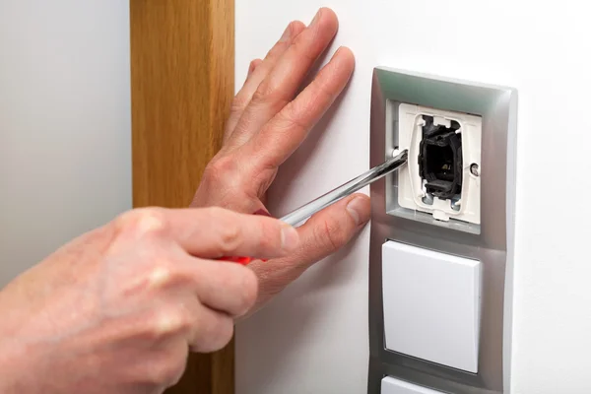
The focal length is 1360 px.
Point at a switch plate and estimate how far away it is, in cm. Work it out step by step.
Position in the image: (431, 305)
Opposite edges: (399, 242), (469, 371)
Size in pixels = √((469 − 399)² + (371 − 242)²) = 147 px
Physical size ≈ 7.4 cm
Depth = focal length × physical size / size in pixels = 1360 × 7.4 / 147 = 68.5 cm
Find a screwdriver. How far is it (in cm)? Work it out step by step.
Position in the image: (336, 195)
Opposite edges: (224, 260), (407, 154)
Size in pixels = √((407 − 224)² + (260 − 154)²) = 211 px
Physical size ≈ 10.3 cm
Depth = focal length × physical size / size in pixels = 1360 × 10.3 / 211 = 66.4 cm
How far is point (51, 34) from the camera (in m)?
0.804
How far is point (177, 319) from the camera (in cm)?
57.7
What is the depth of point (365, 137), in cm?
70.5
